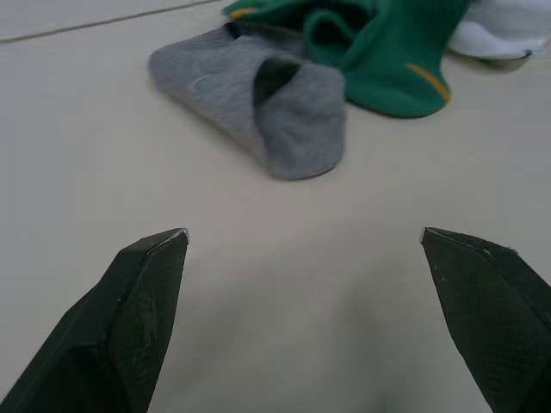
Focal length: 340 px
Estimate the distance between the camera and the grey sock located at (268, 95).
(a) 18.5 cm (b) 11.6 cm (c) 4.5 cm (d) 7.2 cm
(a)
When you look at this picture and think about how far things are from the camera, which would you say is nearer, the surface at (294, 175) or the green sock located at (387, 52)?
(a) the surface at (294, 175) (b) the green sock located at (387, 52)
(a)
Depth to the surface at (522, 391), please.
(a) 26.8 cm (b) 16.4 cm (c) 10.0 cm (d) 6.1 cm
(d)
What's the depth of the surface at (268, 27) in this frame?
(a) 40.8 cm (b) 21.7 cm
(b)
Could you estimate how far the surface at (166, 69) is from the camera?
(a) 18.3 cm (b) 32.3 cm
(a)
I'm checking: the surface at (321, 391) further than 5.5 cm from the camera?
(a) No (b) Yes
(b)
